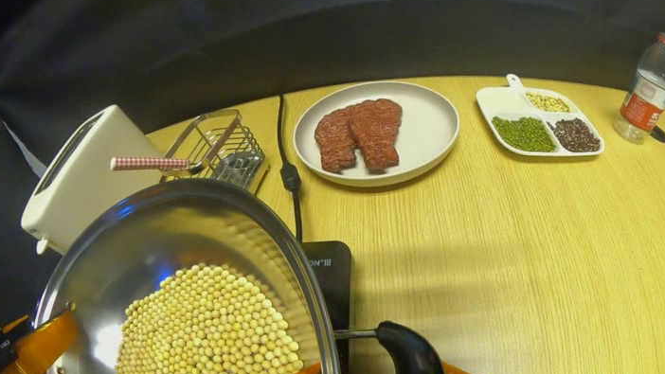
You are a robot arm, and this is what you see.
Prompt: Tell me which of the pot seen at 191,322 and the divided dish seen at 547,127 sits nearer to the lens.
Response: the pot

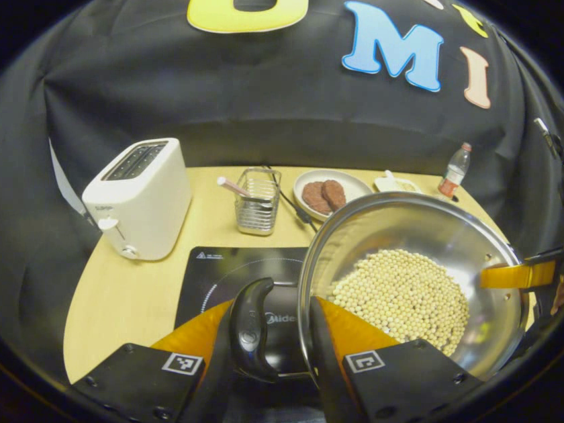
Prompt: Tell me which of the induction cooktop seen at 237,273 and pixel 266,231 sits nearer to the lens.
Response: the induction cooktop seen at 237,273

